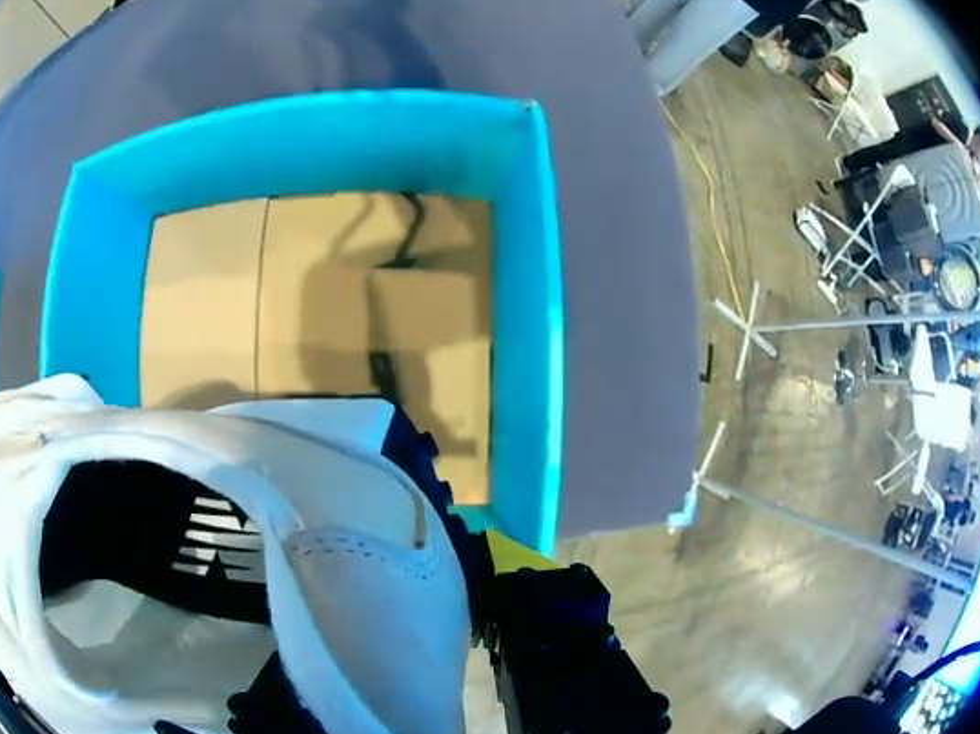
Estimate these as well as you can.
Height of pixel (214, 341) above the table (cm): 0
